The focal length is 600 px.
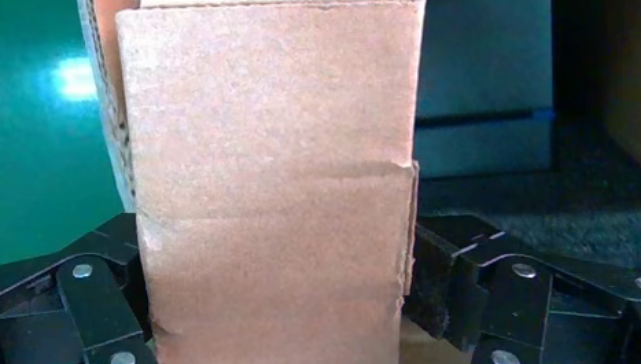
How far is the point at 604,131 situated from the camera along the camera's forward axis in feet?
1.657

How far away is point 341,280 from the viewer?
0.129m

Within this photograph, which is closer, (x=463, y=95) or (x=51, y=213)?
(x=463, y=95)

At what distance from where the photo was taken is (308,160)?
0.119 meters

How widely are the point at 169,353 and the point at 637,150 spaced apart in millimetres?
417

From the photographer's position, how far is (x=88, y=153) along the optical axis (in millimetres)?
1167

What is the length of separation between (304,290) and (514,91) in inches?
15.50

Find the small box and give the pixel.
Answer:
(272,164)

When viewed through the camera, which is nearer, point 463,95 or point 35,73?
point 463,95

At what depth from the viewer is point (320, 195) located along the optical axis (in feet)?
0.399

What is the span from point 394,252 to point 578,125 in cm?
44.3

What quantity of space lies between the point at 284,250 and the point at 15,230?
1328 millimetres

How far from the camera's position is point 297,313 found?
5.17 inches

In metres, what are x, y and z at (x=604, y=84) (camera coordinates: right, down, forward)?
(0.220, -0.077, 0.496)

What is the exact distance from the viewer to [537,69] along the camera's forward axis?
1.555 ft

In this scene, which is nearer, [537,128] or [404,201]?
[404,201]

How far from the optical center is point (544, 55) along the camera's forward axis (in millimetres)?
471

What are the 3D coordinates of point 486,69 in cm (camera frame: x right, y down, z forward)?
(12.6, -8.7, 47.7)
